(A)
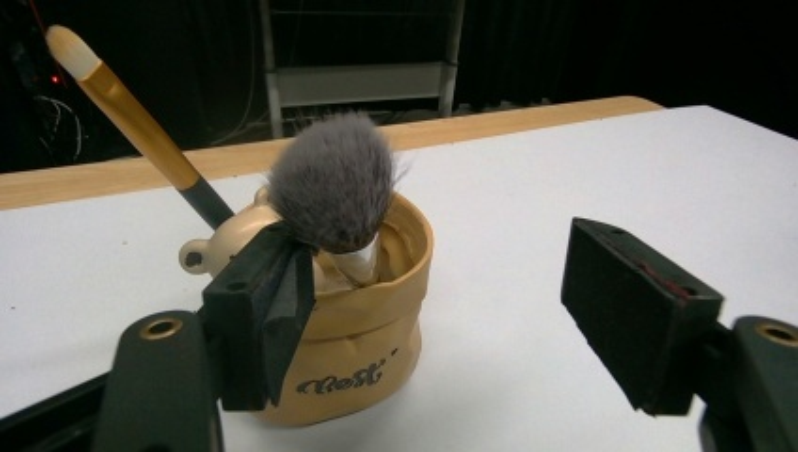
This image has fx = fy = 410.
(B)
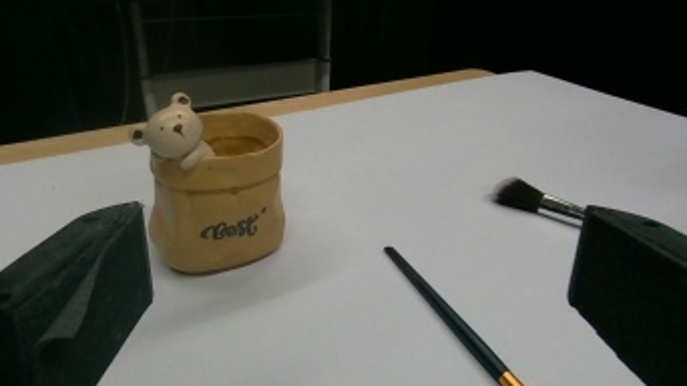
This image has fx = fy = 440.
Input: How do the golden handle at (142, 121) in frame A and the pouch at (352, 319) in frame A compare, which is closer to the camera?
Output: The golden handle.
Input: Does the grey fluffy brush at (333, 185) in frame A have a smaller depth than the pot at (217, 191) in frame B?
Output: Yes.
